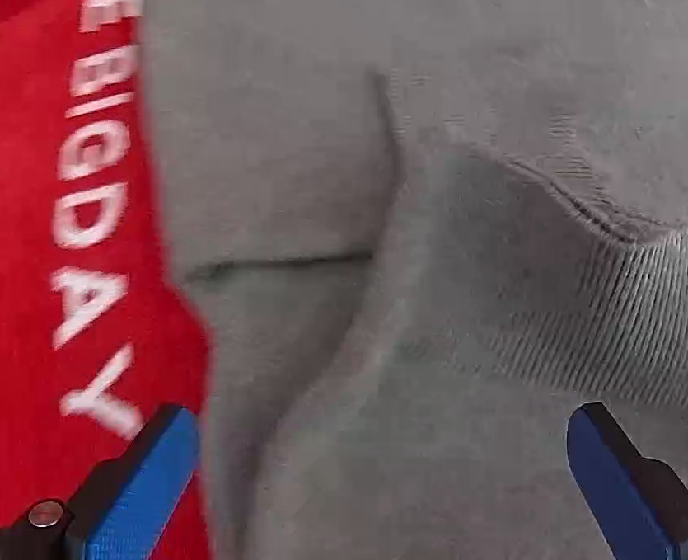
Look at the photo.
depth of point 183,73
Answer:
Point 183,73 sits about 9.2 inches away.
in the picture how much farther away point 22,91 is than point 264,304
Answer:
Estimated 1.4 inches.
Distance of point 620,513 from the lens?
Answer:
Close to 3.0 inches.
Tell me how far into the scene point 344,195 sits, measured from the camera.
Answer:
Looks like 8.3 inches.
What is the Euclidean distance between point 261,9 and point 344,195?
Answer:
It comes to 4.9 inches.
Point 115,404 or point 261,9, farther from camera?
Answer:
I'd go with point 261,9.
